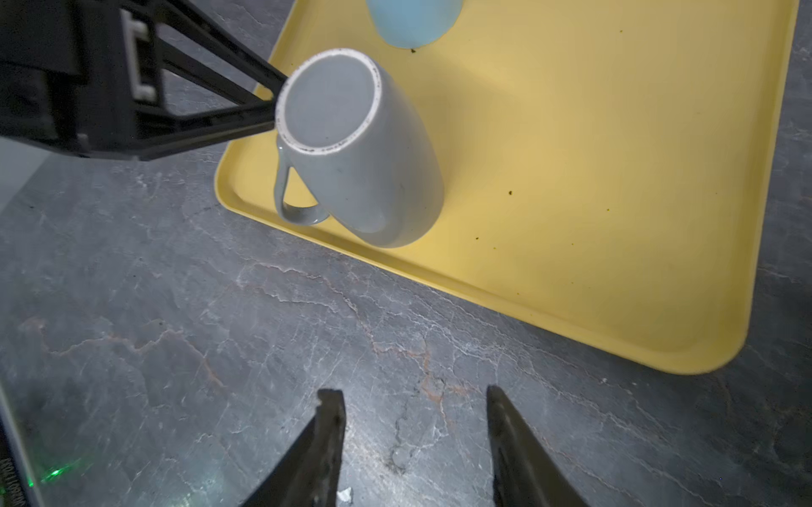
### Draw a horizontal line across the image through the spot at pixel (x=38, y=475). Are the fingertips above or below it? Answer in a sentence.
The fingertips appear above the spot at pixel (x=38, y=475) in the image.

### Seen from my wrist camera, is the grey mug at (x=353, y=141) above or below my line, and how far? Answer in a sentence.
Offset is 6.9 centimeters up.

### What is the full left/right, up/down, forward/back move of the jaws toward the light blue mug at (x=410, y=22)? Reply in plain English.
Should be 0.1 centimeters to the left, 13.3 centimeters up and 22.0 centimeters forward.

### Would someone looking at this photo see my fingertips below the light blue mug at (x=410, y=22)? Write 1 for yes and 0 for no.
1.

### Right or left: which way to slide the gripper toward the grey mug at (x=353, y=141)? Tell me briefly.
Left, no doubt.

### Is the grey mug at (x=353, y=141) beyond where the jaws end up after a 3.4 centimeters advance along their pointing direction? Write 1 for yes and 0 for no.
1

